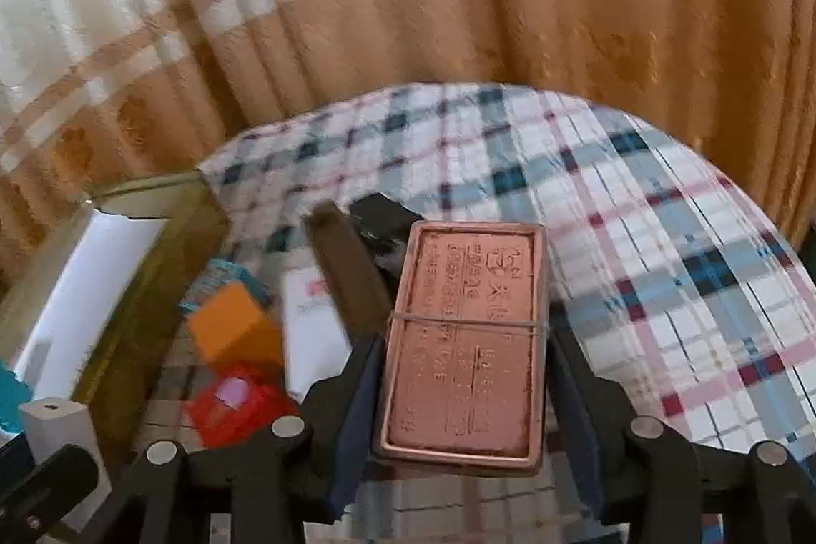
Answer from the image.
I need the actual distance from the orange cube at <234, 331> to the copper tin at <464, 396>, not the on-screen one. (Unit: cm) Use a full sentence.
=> The straight-line distance between the orange cube at <234, 331> and the copper tin at <464, 396> is 13.4 centimeters.
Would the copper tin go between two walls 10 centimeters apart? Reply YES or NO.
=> YES
